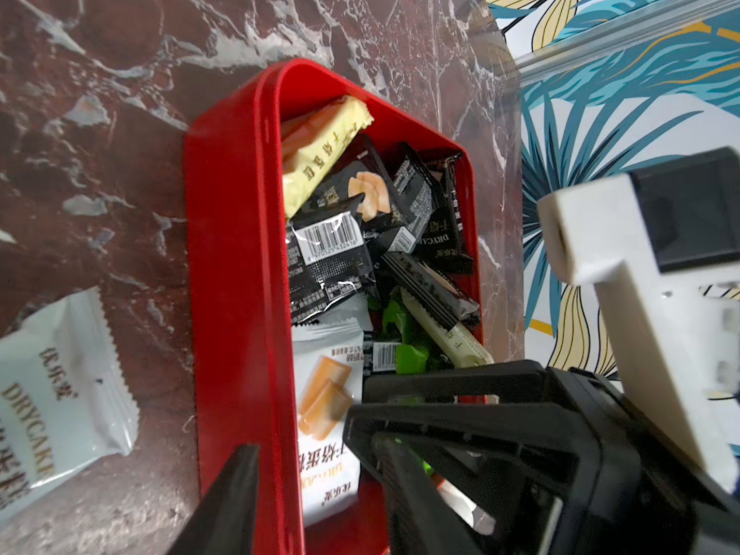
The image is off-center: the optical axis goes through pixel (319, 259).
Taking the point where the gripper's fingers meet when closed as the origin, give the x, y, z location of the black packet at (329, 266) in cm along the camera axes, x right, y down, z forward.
(0.4, -4.8, 5.4)

